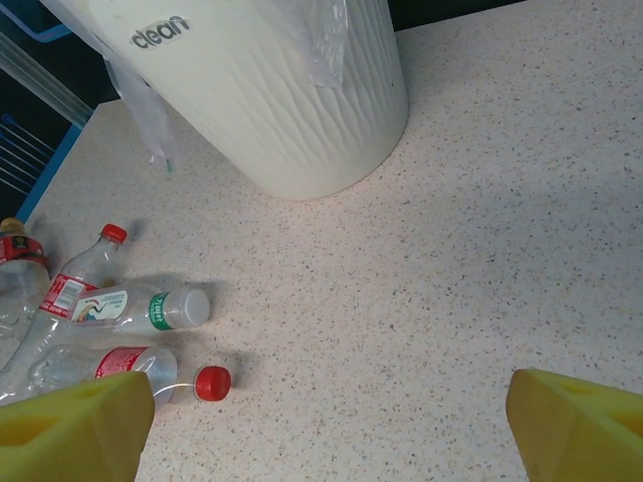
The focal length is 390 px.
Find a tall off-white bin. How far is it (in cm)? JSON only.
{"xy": [231, 65], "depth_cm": 28.4}
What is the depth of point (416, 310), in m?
0.339
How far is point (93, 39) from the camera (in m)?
0.296
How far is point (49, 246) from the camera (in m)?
0.638
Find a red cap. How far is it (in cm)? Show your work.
Position in the image: (213, 384)
Edge pixels: (195, 383), (231, 383)
Apparent span = 231 - 195 = 36 px
True span ≈ 3.2 cm
Depth = focal length · true span / apparent span = 390 · 3.2 / 36 = 34.7 cm
